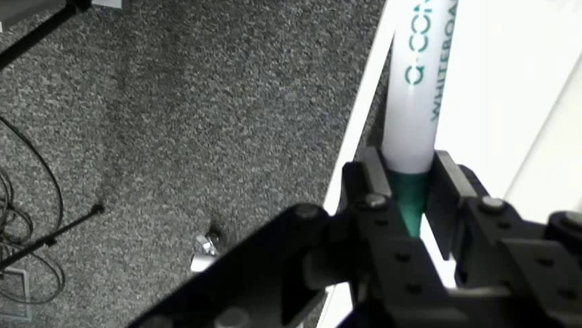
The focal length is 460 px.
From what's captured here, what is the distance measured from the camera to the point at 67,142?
1119 millimetres

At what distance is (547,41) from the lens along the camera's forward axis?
319 mm

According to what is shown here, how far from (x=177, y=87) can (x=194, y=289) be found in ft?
3.263

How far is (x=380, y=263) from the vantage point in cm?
9.8

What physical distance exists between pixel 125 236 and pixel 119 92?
1.382ft

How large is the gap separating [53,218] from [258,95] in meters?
0.659

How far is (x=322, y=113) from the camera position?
1070 mm

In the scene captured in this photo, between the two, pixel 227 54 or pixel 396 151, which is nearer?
pixel 396 151

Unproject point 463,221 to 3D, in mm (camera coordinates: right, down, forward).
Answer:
(50, 17, 135)

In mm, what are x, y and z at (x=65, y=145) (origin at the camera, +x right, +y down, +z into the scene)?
(-547, -45, 1124)

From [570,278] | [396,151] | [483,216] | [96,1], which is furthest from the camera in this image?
[96,1]

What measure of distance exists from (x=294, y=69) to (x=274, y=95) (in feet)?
0.251

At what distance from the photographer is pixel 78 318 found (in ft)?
4.685

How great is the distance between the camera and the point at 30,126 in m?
1.100

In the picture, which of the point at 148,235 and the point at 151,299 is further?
the point at 151,299

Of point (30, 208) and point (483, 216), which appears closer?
point (483, 216)

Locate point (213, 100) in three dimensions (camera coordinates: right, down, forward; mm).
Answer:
(-176, -144, 1058)

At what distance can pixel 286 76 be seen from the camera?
102.7 centimetres

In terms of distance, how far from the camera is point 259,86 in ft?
3.408

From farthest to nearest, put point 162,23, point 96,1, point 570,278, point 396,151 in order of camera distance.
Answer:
point 162,23, point 96,1, point 396,151, point 570,278

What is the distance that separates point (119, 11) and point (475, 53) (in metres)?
0.834

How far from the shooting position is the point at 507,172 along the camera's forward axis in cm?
37.0

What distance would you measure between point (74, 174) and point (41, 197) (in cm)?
12.6
